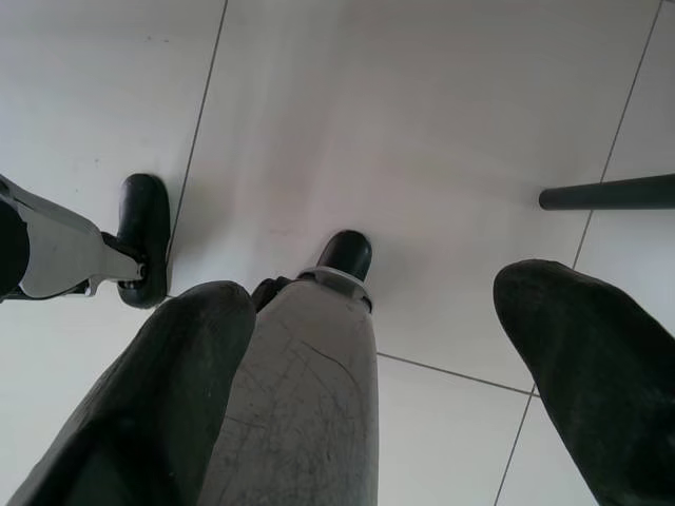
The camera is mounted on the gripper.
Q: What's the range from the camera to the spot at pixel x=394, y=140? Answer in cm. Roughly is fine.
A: 59 cm.
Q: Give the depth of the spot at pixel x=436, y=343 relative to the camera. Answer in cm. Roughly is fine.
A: 59 cm.
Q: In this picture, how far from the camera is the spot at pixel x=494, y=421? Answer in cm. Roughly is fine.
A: 62 cm.
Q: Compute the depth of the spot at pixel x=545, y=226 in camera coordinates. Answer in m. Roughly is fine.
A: 0.58 m.
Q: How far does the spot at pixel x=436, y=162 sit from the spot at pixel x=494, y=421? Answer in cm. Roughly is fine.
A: 39 cm.
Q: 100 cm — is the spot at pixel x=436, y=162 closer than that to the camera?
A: Yes.
